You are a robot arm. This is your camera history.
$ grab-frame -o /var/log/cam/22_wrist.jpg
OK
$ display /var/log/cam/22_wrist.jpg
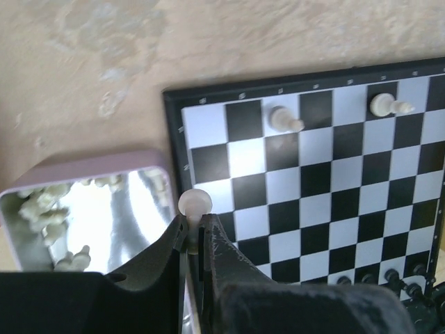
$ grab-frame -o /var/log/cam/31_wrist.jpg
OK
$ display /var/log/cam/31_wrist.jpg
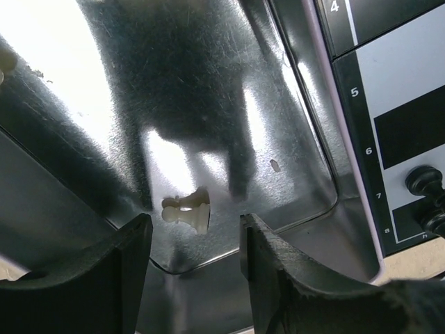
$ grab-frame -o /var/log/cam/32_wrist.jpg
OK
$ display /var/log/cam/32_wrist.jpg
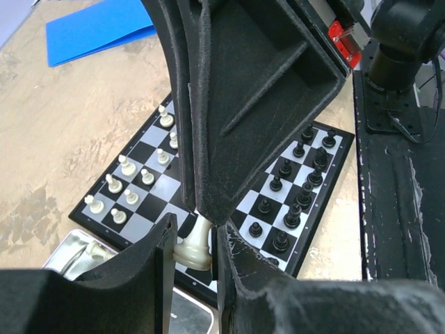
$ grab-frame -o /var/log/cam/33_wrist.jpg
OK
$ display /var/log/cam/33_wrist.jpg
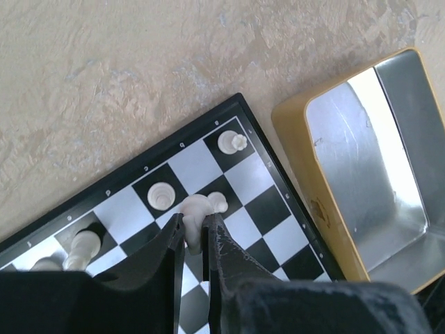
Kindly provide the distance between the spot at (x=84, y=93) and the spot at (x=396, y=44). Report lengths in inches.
around 11.3 in
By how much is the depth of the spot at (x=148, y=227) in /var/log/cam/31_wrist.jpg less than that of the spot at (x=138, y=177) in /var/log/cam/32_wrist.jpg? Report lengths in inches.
10.6 in
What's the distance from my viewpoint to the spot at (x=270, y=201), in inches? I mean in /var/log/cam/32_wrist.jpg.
around 14.5 in
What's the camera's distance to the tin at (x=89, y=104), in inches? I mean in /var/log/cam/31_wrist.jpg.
around 4.6 in
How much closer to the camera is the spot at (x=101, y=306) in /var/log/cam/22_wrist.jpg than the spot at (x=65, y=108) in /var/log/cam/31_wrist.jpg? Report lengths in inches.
3.2 in
